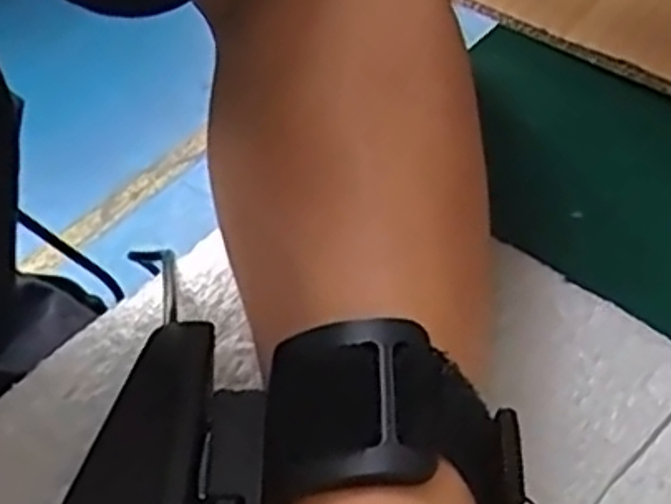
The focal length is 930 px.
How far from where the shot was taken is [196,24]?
128.2 centimetres

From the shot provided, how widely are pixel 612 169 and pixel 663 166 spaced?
0.02 meters

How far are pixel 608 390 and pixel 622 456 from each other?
0.02m

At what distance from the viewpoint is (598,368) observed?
0.788ft

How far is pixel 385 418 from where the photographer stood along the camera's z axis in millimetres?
170

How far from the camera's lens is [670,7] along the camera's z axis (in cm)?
34.0

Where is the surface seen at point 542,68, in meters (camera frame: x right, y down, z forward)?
(0.077, -0.067, 0.336)

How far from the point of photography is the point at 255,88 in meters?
0.25

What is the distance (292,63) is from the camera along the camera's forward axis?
243 mm

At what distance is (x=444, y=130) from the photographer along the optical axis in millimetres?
238

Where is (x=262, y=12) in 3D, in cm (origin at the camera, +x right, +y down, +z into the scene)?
(-1.8, -6.4, 25.6)

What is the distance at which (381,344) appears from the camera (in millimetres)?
180

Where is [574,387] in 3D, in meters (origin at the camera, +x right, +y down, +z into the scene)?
(0.063, 0.036, 0.237)

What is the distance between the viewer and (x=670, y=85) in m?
0.32
